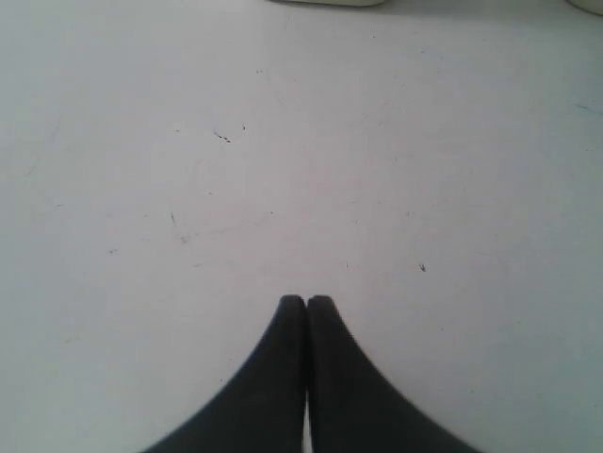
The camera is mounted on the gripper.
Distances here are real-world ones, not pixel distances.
As the crow flies, pixel column 302, row 195 to pixel column 176, row 107 is 11.4 centimetres.
Pixel column 176, row 107 has a depth from the camera of 31.8 centimetres.
Looking at pixel column 105, row 40 and pixel column 302, row 195, what sits nearer the lens is pixel column 302, row 195.
The real-world distance between pixel column 105, row 40 and pixel column 317, row 39 is approximately 16.6 centimetres.
